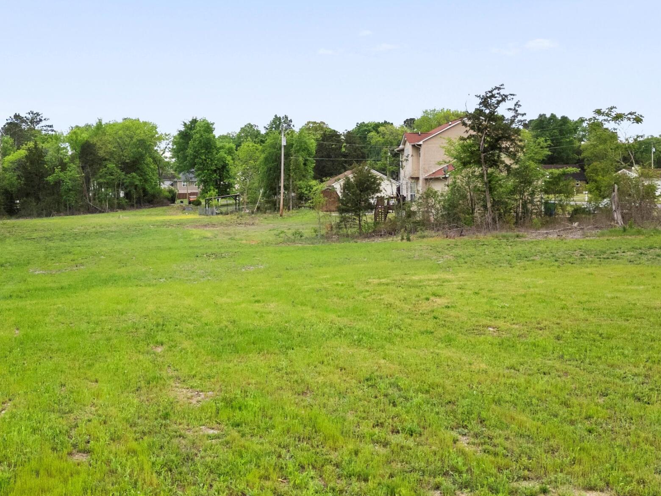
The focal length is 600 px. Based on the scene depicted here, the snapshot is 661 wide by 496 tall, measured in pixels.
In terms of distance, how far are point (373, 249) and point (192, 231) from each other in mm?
17240

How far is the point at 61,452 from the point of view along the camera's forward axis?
19.3 ft

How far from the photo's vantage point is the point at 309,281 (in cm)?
1623

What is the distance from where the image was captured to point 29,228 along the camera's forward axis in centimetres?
4721

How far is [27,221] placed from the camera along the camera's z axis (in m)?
59.9

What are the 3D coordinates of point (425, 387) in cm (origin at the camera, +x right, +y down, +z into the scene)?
(117, 170, 741)

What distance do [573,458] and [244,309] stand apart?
835cm

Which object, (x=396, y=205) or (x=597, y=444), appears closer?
(x=597, y=444)

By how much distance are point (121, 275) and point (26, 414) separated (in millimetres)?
12456

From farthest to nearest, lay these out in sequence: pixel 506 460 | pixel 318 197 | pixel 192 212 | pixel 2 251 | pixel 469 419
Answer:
pixel 192 212, pixel 318 197, pixel 2 251, pixel 469 419, pixel 506 460

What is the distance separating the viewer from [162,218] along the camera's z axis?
57.1 metres

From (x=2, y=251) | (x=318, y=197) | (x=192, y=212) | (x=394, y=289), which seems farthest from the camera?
(x=192, y=212)

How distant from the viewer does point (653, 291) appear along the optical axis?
42.0ft

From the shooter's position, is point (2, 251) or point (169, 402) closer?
point (169, 402)

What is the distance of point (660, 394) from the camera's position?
22.4 ft

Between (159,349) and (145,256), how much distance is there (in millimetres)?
15289

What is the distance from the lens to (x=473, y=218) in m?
29.3

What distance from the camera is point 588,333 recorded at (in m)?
9.56

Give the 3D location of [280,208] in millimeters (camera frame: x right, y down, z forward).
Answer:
(-4654, -3747, 55676)

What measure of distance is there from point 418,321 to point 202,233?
86.7 feet

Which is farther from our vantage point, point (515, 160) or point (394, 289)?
point (515, 160)

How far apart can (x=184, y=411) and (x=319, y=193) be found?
34.0 m

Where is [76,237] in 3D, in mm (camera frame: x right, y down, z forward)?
(-15125, -689, 35951)
